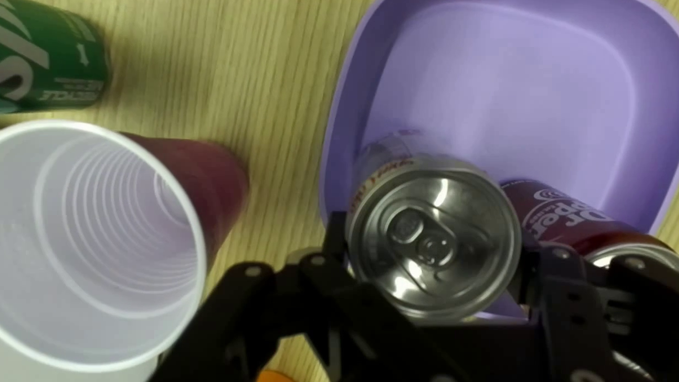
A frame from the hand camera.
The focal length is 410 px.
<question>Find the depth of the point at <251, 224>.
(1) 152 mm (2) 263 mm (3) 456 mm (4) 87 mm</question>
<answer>(2)</answer>
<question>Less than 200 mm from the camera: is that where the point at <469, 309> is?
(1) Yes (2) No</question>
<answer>(1)</answer>
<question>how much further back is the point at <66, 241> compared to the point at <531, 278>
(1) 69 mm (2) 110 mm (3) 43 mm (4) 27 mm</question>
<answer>(3)</answer>
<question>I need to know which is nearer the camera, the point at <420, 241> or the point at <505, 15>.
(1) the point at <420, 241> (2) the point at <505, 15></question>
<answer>(1)</answer>
